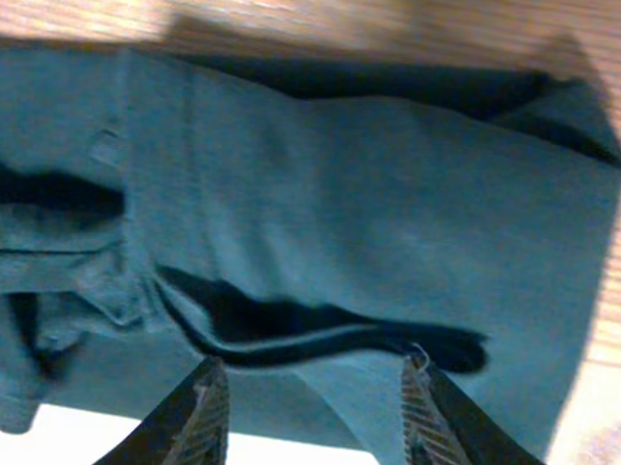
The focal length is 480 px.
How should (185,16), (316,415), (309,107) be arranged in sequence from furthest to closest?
(316,415) → (185,16) → (309,107)

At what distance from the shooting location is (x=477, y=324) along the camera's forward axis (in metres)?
0.16

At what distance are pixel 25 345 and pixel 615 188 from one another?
20.8cm

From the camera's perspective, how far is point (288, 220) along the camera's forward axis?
146 millimetres

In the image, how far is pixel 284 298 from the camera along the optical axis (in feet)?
0.52

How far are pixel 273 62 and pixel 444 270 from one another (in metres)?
0.09

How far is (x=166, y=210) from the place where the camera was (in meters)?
0.14

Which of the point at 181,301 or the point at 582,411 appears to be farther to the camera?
the point at 582,411

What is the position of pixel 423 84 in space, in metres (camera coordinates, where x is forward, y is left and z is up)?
(0.169, -0.041, 0.053)

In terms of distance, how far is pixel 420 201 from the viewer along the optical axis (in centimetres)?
14.8

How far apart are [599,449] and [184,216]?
20.9 centimetres

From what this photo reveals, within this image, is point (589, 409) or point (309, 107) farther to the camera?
point (589, 409)

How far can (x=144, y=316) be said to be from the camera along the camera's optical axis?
0.18 m

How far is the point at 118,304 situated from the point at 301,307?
6.9 cm

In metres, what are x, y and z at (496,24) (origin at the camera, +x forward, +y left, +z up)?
(0.163, -0.065, 0.072)

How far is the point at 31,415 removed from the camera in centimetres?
18.0

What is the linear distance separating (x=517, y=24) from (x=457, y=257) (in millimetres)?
85

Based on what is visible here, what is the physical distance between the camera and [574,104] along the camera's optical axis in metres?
0.16

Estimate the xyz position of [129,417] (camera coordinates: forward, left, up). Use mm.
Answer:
(211, 79, -81)

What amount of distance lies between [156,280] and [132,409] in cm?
8.9

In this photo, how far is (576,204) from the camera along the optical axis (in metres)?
0.15

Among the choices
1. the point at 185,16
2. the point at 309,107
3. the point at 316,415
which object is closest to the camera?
the point at 309,107

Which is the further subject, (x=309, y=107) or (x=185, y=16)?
(x=185, y=16)
